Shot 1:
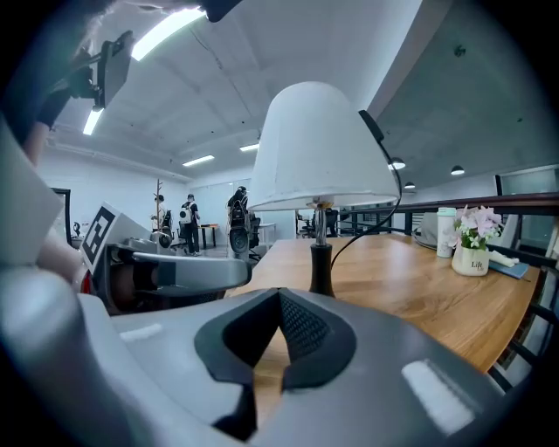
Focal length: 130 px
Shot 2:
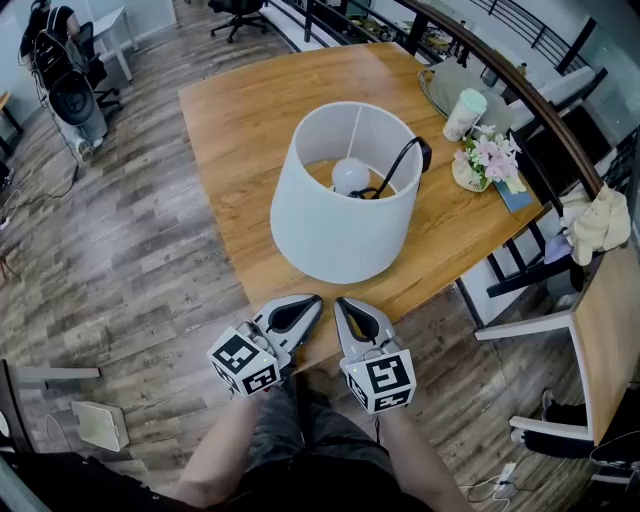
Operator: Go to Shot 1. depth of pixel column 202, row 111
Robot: 2.38m.
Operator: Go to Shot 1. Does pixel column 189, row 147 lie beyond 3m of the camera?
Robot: Yes.
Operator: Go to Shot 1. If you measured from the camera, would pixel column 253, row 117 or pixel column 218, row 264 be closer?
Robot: Pixel column 218, row 264.
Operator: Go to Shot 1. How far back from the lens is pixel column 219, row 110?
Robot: 2.50m.
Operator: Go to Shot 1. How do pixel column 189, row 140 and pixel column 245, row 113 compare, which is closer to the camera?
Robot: Pixel column 245, row 113.
